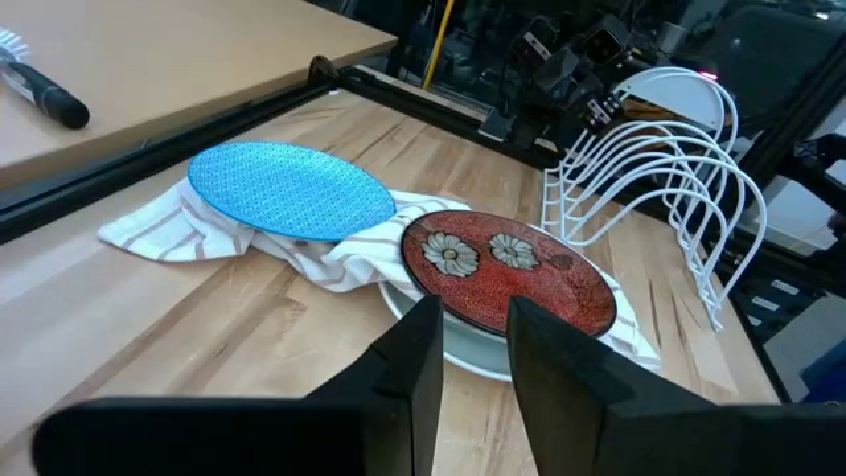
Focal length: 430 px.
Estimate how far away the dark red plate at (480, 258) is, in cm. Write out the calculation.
True span ≈ 20.3 cm
Edges: (403, 233), (612, 323)
Span in pixels = √((612 − 403)² + (323 − 233)²) = 228 px
Distance = focal length × true span ÷ span in pixels = 430 × 20.3 ÷ 228 = 38.3 cm
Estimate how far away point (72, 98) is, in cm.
47.6
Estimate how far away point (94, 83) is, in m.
0.58
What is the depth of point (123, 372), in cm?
28.7
